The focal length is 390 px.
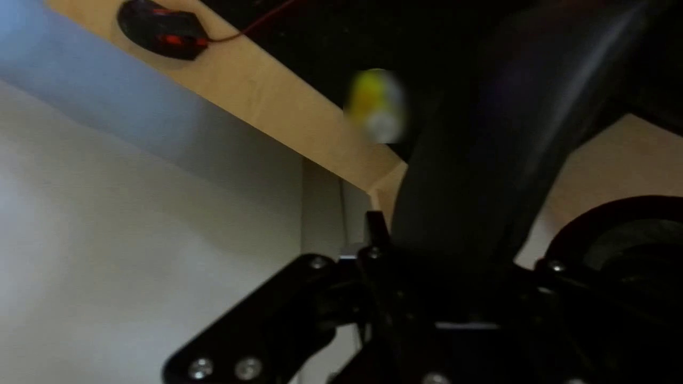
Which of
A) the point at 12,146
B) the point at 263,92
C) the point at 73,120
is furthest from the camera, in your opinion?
the point at 73,120

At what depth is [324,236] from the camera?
41.45 inches

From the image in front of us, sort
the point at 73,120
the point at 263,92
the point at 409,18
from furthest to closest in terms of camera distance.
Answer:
the point at 73,120
the point at 263,92
the point at 409,18

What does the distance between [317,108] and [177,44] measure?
0.731 ft

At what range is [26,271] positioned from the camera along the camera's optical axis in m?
0.633

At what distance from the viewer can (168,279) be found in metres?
0.774

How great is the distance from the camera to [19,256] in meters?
0.638

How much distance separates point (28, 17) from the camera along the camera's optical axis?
2.914ft

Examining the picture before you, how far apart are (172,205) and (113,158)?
153mm

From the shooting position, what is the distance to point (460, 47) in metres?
0.586

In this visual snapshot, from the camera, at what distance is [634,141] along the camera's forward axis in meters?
0.658

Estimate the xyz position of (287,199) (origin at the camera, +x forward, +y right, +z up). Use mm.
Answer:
(1121, -160, -16)

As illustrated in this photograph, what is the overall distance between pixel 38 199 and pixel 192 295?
1.063ft

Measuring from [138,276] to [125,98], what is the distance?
1.503 ft

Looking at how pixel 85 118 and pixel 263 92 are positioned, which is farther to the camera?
pixel 85 118

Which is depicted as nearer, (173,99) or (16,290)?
(16,290)

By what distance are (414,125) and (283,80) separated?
0.764 feet

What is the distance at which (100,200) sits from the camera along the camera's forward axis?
2.537 feet

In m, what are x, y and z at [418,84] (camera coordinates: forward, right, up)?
(0.623, 0.119, 0.175)

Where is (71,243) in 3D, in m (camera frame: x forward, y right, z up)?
(0.699, -0.486, -0.089)

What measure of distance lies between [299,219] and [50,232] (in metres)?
0.571

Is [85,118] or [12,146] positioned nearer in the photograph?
[12,146]

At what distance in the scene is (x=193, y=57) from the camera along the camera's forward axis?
56.9 cm
